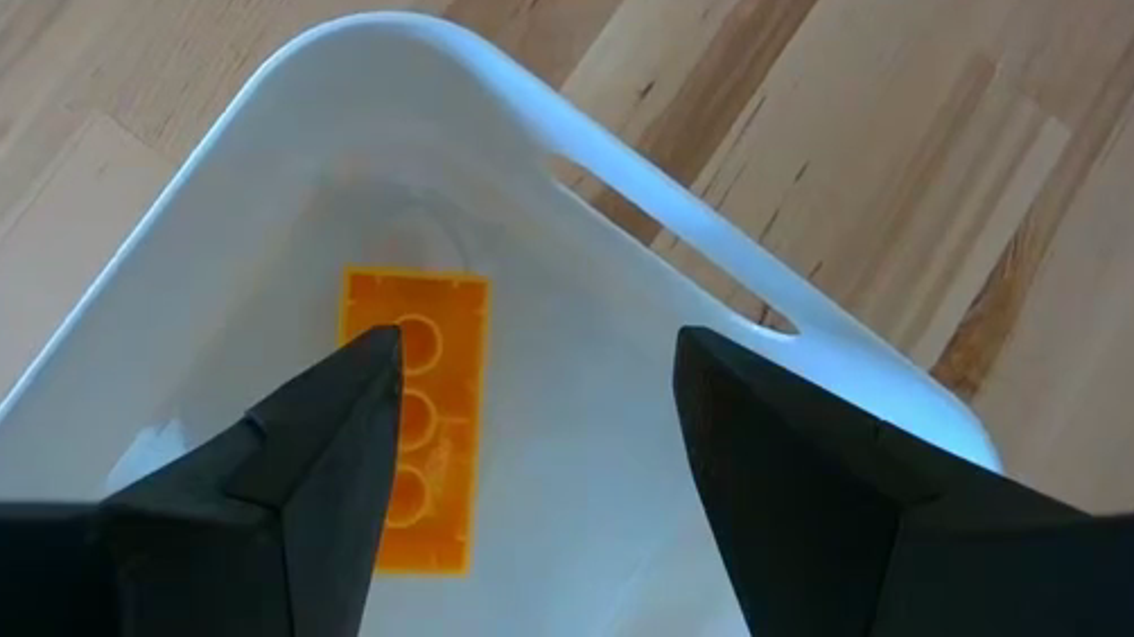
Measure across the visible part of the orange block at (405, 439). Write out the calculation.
Physical size ~ 6.2 cm
Endpoints: (396, 572), (417, 272)
Apparent size = sqrt((417 - 396)**2 + (572 - 272)**2) = 301 px
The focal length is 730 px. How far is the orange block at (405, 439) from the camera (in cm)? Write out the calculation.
Distance from the camera = focal length * physical size / apparent size = 730 * 6.2 / 301 = 15.0 cm
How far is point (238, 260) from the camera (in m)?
0.180
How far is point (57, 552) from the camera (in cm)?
3.4
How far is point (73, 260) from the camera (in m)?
0.174
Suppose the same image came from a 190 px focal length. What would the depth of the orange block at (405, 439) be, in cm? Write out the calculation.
Distance from the camera = focal length * physical size / apparent size = 190 * 6.2 / 301 = 3.9 cm
